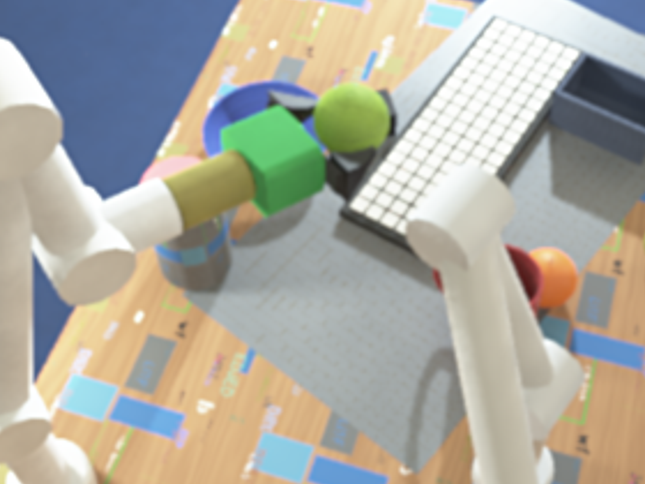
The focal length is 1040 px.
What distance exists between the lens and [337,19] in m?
1.32

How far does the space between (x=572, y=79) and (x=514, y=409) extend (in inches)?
22.92

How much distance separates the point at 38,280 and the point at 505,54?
1.09 m

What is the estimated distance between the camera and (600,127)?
1.17 m

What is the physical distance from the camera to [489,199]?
0.70 m

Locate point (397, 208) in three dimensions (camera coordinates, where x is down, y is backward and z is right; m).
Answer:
(-0.037, -1.131, 0.081)

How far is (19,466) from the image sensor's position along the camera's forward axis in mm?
877

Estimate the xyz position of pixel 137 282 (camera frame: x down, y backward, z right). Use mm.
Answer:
(43, -1111, -198)

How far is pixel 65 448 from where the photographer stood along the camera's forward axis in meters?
0.97

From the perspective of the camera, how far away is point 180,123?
123.3 centimetres

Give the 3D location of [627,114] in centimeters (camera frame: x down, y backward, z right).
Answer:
(-15.0, -121.1, 35.6)

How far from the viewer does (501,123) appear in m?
1.19

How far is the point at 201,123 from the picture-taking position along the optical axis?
1.23 metres

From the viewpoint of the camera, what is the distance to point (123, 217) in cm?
73.0
